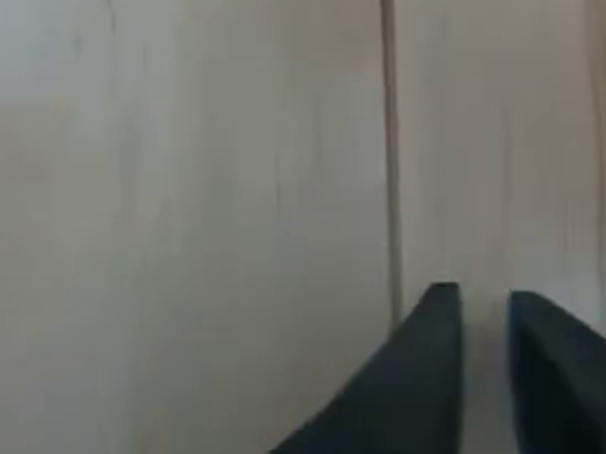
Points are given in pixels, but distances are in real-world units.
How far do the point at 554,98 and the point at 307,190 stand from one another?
4.5cm

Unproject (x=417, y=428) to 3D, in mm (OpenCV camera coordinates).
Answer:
(11, 18, 65)

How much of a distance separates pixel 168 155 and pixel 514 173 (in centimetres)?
5.8

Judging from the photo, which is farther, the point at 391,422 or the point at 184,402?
the point at 184,402

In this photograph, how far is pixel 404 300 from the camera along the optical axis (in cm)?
11.3

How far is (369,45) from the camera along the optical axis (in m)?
0.123

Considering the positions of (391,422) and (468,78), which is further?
(468,78)

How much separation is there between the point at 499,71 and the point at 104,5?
7.1 centimetres

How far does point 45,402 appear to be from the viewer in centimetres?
11.9

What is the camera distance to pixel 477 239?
0.113 metres

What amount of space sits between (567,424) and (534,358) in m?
0.012

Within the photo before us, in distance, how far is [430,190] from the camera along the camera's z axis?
0.116 meters

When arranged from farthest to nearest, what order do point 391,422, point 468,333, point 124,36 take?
point 124,36
point 468,333
point 391,422

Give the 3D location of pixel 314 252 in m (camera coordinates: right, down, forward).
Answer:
(0.002, 0.004, 0.117)

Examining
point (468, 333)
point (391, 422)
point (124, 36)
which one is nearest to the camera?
point (391, 422)

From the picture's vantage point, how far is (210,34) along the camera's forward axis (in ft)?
0.420

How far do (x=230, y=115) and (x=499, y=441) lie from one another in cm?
6.9

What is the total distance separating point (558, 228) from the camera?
0.111m

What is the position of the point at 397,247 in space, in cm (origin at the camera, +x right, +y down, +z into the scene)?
(1.6, 0.3, 11.5)

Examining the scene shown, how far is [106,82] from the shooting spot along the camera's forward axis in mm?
129

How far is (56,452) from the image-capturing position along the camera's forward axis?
117 mm

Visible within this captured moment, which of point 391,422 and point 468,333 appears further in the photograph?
point 468,333
